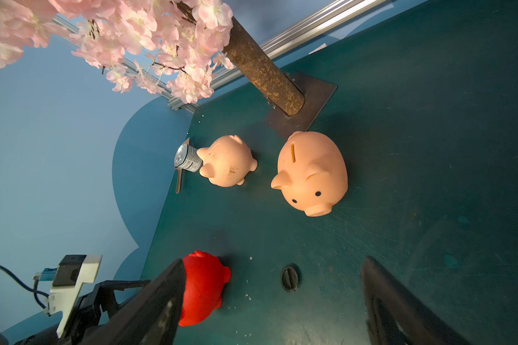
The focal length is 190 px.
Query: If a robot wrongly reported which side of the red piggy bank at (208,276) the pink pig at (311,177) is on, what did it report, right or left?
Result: Left
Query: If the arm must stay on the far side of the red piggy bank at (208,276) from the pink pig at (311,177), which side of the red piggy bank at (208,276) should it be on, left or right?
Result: Left
